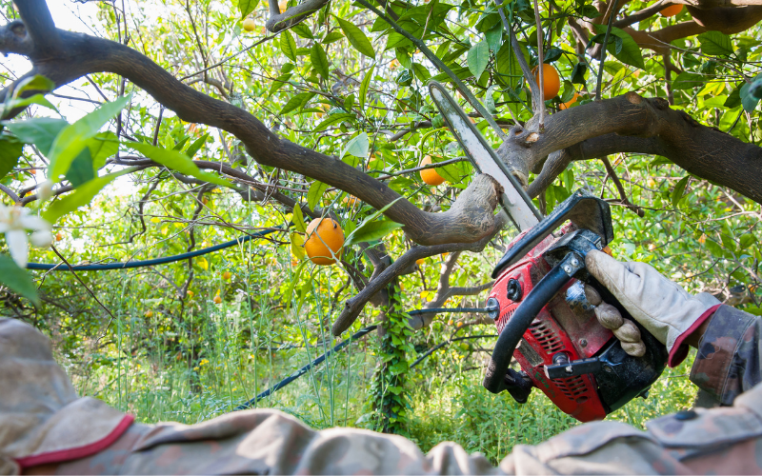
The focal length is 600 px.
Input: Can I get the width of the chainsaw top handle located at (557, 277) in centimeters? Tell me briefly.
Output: It measures about 10.3 cm.
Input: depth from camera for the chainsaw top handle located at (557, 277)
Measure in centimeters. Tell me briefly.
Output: Maybe 74.4 cm.
